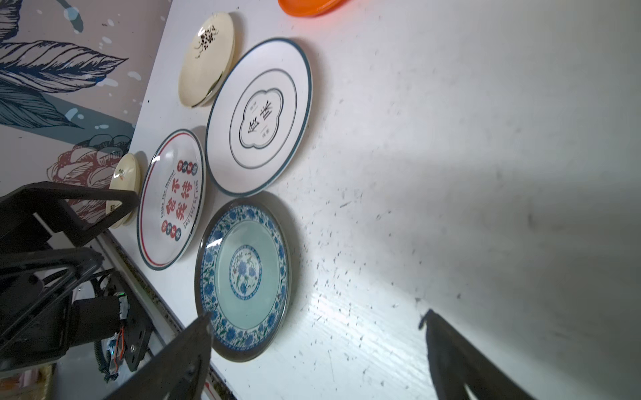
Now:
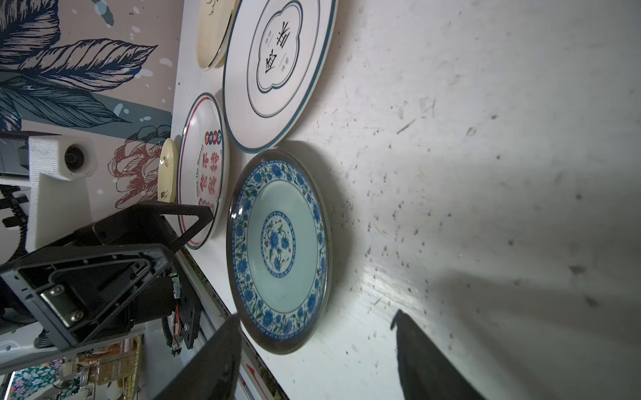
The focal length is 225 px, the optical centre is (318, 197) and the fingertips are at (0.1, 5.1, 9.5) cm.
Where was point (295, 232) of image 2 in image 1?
[262, 264]
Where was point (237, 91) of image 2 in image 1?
[219, 139]
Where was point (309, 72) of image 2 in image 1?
[287, 146]
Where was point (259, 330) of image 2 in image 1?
[223, 344]
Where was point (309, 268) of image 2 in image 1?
[271, 293]
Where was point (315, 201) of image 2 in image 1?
[281, 242]
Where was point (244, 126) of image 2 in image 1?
[224, 170]
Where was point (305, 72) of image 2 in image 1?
[282, 144]
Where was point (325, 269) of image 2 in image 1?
[285, 294]
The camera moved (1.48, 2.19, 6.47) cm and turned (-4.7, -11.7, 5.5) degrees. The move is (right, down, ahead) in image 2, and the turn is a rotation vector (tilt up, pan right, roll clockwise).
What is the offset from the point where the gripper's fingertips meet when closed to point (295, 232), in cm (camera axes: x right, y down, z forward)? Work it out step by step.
Same point in image 1: (262, 264)
Lens distortion: small
Corrected for the turn = (262, 264) rotated by (4.7, 11.7, -5.5) degrees = (315, 245)
Shift in x = 315 - 295 = 20 px
Pixels from centre = 315 - 318 = -3 px
Depth = (focal length * move right - pixels from centre * move ahead) / shift = (225 * 1.48 - (-3) * 6.47) / 20 = (333 - (-19.41)) / 20 = 352.41 / 20 = 17.6 cm
Right of the camera = (x - centre x) * depth / focal length = (295 - 318) * 17.6 / 225 = -1.8 cm
Down from the camera = (y - centre y) * depth / focal length = (232 - 197) * 17.6 / 225 = 2.7 cm
From the fingertips = (right, down, depth) - fingertips = (-1.8, 2.7, 17.6) - (0.1, 5.1, 9.5) = (-1.9, -2.4, 8.1) cm
Between the fingers? no
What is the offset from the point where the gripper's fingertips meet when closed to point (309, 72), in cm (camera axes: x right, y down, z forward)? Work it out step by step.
Same point in image 1: (287, 146)
Lens distortion: small
Corrected for the turn = (287, 146) rotated by (4.7, 11.7, -5.5) degrees = (327, 128)
Shift in y = 128 - 72 = 56 px
Pixels from centre = 128 - 197 = -69 px
Depth = (focal length * move down - pixels from centre * move ahead) / shift = (225 * 2.19 - (-69) * 6.47) / 56 = (492.75 - (-446.43)) / 56 = 939.18 / 56 = 16.8 cm
Right of the camera ≈ -0.6 cm
Down from the camera ≈ -8.7 cm
From the fingertips = (right, down, depth) - fingertips = (-0.6, -8.7, 16.8) - (0.1, 5.1, 9.5) = (-0.7, -13.8, 7.3) cm
Between the fingers? no
